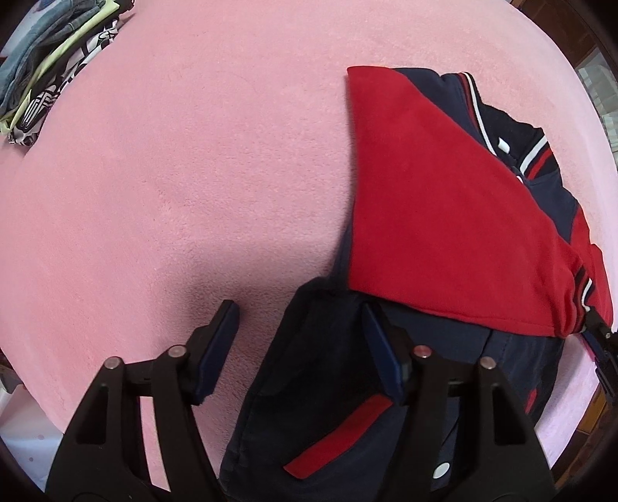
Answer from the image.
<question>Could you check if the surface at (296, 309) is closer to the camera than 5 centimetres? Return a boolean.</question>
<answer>False</answer>
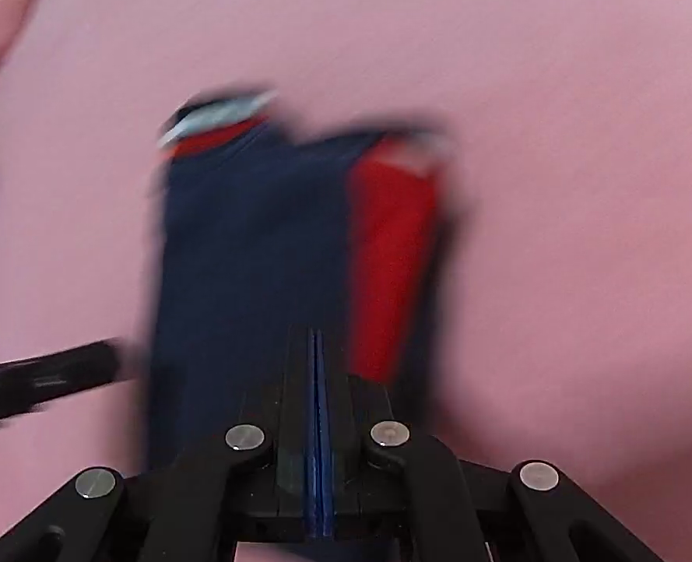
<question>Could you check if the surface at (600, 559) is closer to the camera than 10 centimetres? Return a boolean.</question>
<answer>True</answer>
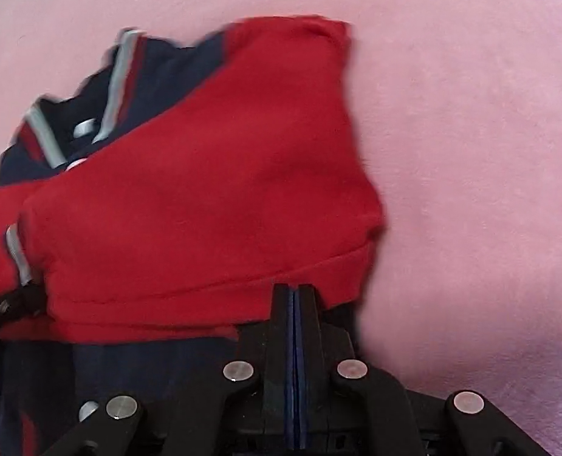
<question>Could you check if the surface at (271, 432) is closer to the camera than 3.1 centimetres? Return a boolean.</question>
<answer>False</answer>
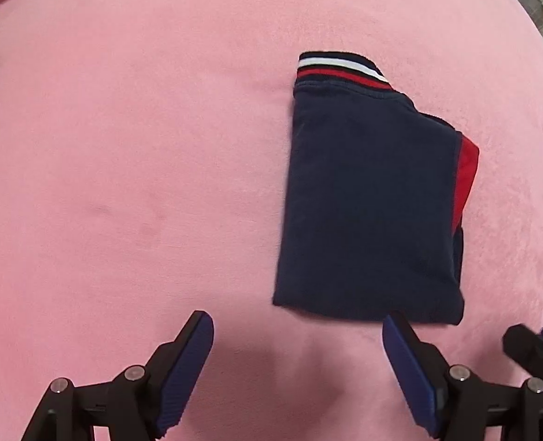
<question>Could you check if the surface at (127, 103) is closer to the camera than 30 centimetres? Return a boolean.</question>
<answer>True</answer>
